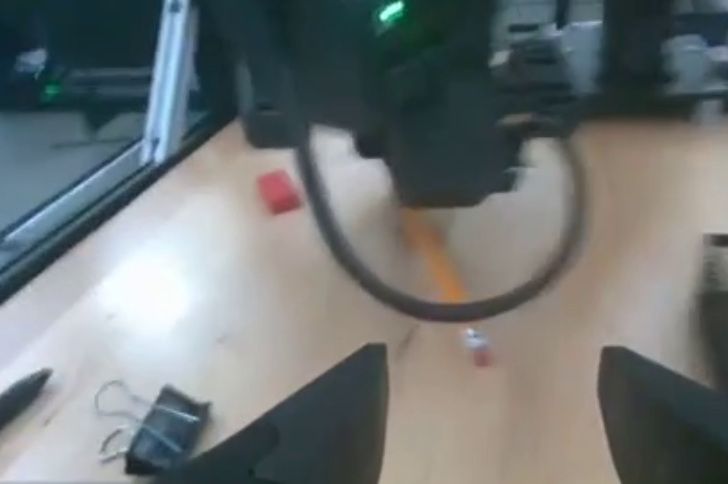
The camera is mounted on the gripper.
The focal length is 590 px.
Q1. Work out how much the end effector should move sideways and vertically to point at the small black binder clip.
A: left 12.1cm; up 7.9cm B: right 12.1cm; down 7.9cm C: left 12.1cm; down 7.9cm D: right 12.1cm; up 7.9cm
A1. C

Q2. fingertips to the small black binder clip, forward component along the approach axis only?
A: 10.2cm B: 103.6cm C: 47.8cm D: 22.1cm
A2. A

